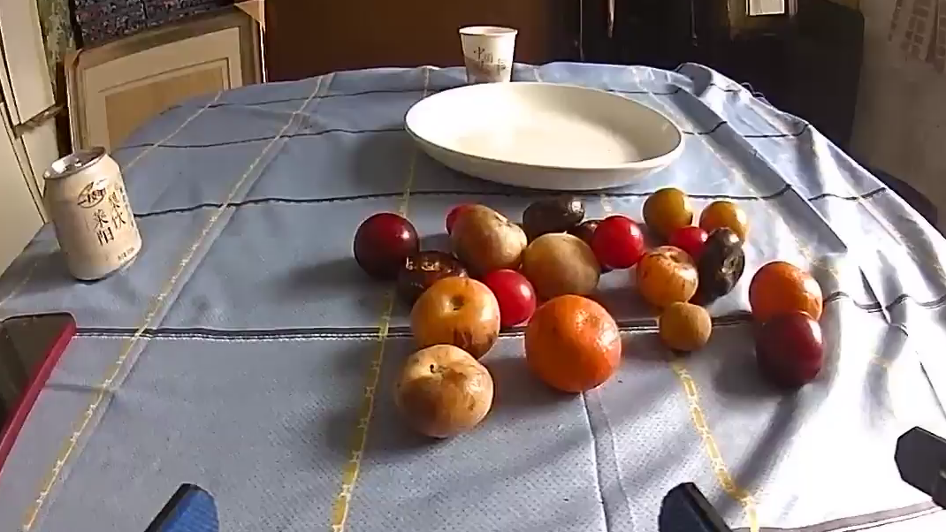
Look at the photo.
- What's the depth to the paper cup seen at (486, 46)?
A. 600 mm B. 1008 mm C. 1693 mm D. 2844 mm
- A.
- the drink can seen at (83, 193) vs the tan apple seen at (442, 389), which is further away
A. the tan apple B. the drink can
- B.
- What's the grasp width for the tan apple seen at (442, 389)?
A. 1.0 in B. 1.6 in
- B.
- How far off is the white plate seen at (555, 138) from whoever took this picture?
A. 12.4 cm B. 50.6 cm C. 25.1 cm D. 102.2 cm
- B.
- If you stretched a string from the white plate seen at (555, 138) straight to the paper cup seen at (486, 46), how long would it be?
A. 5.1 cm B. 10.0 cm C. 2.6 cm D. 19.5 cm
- D.
